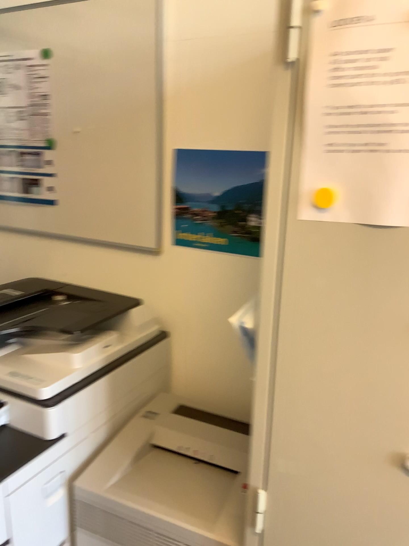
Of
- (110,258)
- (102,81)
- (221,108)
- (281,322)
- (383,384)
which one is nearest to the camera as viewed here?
(383,384)

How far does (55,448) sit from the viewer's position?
104 centimetres

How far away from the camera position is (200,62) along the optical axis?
125 cm

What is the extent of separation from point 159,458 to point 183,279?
0.53 m

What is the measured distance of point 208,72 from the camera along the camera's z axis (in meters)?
1.25

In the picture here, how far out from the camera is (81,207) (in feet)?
5.13

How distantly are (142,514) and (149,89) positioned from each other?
112 centimetres

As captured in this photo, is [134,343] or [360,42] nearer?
[360,42]

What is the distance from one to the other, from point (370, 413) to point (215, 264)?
2.44 feet

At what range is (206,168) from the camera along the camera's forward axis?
1.31 metres

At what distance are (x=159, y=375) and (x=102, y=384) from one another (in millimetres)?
283

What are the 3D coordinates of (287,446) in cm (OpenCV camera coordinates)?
(14, 30, 77)

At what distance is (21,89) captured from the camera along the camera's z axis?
158 cm

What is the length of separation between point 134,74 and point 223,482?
115cm

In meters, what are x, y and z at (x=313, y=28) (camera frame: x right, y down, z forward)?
(0.15, -0.33, 0.62)

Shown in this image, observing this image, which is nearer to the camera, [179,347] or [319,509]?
[319,509]

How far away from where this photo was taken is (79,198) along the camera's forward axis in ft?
5.12

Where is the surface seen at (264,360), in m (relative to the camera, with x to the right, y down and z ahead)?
(0.10, 0.16, 0.76)

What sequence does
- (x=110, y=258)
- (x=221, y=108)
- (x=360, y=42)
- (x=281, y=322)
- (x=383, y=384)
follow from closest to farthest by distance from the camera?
(x=360, y=42)
(x=383, y=384)
(x=281, y=322)
(x=221, y=108)
(x=110, y=258)

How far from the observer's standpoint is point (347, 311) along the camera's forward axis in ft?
2.23

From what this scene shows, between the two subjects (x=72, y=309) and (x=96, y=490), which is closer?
(x=96, y=490)

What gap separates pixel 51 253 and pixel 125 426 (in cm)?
76

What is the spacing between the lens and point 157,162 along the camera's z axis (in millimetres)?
1373
